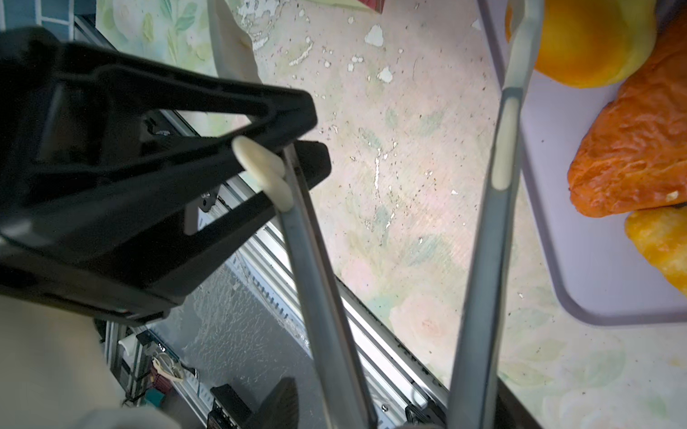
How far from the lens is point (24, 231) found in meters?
0.083

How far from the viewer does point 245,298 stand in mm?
527

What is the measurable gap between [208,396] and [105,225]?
73.1cm

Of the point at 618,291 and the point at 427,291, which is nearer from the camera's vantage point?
the point at 618,291

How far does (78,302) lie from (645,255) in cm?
31.0

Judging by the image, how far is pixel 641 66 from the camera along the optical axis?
159mm

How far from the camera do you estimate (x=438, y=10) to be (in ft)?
0.854

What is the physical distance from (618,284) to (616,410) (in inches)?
4.79

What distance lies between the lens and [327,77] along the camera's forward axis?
0.342 m

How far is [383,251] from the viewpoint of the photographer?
0.355 metres

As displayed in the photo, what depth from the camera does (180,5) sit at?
1.471 feet

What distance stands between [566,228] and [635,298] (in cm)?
7.5

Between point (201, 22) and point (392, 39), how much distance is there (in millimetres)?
282

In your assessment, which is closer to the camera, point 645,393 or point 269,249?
point 645,393

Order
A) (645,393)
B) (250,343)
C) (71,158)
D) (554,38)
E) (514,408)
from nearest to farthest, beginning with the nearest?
(514,408)
(71,158)
(554,38)
(645,393)
(250,343)

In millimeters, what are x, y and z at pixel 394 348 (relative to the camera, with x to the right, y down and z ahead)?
(67, 160, 382)

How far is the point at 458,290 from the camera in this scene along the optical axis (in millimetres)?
313

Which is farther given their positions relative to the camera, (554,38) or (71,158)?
(554,38)

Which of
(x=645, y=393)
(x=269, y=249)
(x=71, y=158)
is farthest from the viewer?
(x=269, y=249)

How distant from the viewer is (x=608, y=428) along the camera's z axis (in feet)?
0.843

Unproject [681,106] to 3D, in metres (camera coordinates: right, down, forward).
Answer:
(0.197, -0.060, 0.153)

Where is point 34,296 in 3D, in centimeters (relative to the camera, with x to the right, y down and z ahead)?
(-8.4, 2.1, 9.7)

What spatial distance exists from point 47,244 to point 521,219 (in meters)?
0.293
